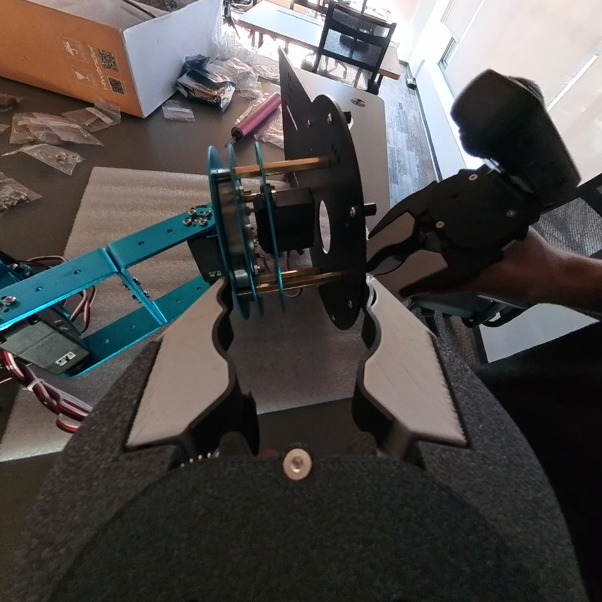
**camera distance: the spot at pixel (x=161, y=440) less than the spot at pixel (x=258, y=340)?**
Yes.

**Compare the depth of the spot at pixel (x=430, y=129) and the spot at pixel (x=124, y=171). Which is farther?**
The spot at pixel (x=430, y=129).

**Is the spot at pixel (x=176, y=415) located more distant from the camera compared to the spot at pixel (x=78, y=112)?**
No.

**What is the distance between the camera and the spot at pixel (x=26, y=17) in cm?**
Approximately 27.4 centimetres.

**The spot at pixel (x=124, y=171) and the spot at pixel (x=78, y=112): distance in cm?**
Approximately 12.4 centimetres.

